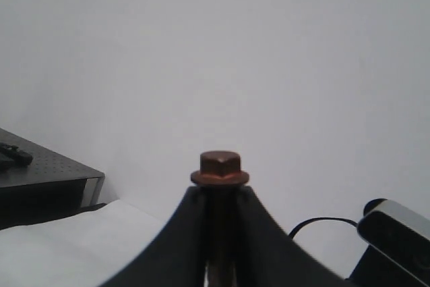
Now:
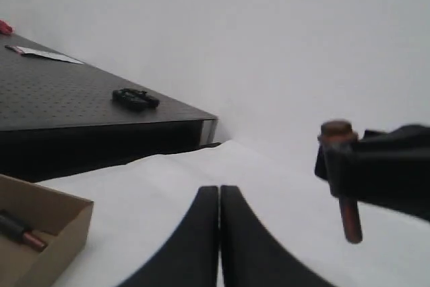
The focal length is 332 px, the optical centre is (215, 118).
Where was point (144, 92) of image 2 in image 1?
[15, 147]
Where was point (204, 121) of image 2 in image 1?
[87, 179]
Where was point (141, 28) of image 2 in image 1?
[22, 73]
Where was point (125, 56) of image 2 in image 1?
[1, 102]
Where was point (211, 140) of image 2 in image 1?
[95, 202]
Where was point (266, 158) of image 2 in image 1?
[154, 220]
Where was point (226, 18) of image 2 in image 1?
[118, 72]
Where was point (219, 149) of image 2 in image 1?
[100, 212]
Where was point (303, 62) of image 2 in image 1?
[193, 122]
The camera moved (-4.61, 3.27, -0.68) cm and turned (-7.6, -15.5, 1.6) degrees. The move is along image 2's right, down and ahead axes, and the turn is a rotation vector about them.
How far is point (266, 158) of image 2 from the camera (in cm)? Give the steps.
In image 1: (154, 220)
Lens distortion: small
With the camera's turn undone = (154, 220) rotated by (7.6, 15.5, -1.6) degrees = (247, 173)
Parallax in x = 247 − 266 = -19 px
Pixels from centre = 247 − 215 = 32 px
Depth = (focal length × move right − pixels from centre × move ahead) ÷ parallax = (332 × (-4.61) − 32 × (-0.68)) ÷ (-19) = (-1530.52 − (-21.76)) ÷ (-19) = -1508.76 ÷ (-19) = 79.4 cm
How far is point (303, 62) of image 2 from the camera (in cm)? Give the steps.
In image 1: (193, 122)
Lens distortion: small
With the camera's turn undone = (193, 122) rotated by (7.6, 15.5, -1.6) degrees = (284, 76)
Parallax in x = 284 − 303 = -19 px
Pixels from centre = 284 − 215 = 69 px
Depth = (focal length × move right − pixels from centre × move ahead) ÷ parallax = (332 × (-4.61) − 69 × (-0.68)) ÷ (-19) = (-1530.52 − (-46.92)) ÷ (-19) = -1483.6 ÷ (-19) = 78.1 cm
